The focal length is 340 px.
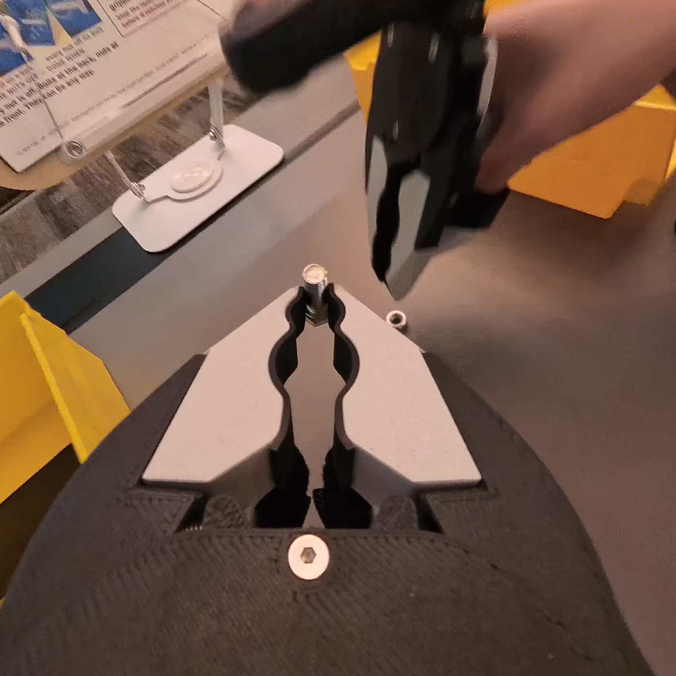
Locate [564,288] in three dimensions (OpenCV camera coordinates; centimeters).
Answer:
(18.0, -4.2, 28.1)

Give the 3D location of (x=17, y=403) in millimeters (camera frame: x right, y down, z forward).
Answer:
(-299, 59, 306)

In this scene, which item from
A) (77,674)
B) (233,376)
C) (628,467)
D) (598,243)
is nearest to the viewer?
(77,674)

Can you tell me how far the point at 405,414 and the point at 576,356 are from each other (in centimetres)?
23.5

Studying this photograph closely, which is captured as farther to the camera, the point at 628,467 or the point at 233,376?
the point at 628,467

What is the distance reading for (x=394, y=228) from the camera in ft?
0.771

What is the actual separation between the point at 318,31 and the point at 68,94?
0.282 metres

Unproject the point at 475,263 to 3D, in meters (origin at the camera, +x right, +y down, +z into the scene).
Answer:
(0.121, -0.069, 0.308)

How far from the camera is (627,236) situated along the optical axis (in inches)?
11.47

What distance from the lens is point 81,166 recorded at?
11.54 inches

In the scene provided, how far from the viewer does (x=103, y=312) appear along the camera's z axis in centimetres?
37.1

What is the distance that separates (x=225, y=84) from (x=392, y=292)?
269.1cm

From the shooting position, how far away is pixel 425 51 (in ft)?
0.465

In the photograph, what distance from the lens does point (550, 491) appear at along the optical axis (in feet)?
0.217

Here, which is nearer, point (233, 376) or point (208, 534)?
point (208, 534)

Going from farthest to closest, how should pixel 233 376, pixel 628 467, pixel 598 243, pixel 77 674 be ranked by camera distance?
pixel 598 243
pixel 628 467
pixel 233 376
pixel 77 674

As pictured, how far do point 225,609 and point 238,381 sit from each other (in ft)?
0.156

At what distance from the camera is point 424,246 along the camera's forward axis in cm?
19.2

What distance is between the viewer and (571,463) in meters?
0.228

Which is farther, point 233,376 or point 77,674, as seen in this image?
point 233,376

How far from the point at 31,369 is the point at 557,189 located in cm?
49.7

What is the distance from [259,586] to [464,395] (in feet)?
0.192

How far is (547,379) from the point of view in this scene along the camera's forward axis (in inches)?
9.94
